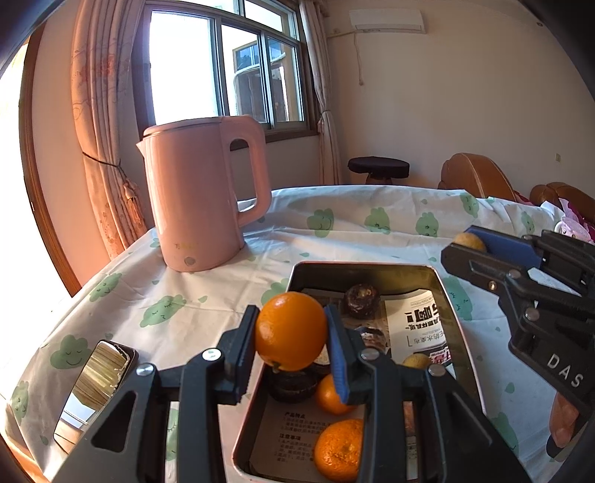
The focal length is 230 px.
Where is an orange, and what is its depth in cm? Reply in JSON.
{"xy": [290, 331], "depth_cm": 9.3}
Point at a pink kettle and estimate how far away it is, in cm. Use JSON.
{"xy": [199, 220], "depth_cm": 29.1}
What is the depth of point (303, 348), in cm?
9.2
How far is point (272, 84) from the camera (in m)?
1.44
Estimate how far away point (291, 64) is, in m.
1.67
